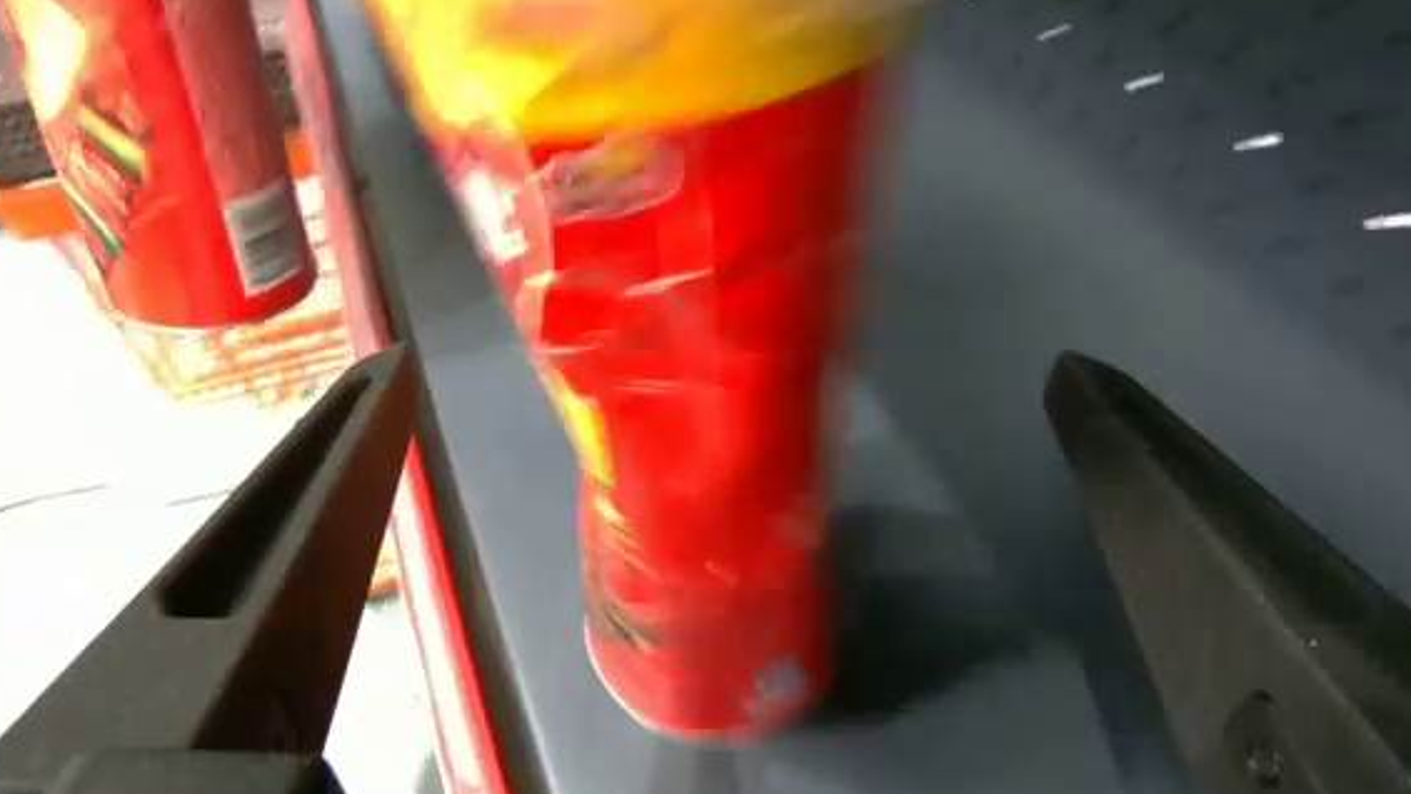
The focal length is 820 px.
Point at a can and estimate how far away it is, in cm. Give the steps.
Location: (131, 28)
Edges: (50, 152), (271, 98)
Apparent span = √((271 − 50)² + (152 − 98)²) = 228 px
True span ≈ 6.2 cm
Distance from the camera = focal length × true span ÷ apparent span = 820 × 6.2 ÷ 228 = 22.3 cm
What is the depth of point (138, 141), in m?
0.222
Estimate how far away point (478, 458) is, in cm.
26.8
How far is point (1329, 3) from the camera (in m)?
0.245
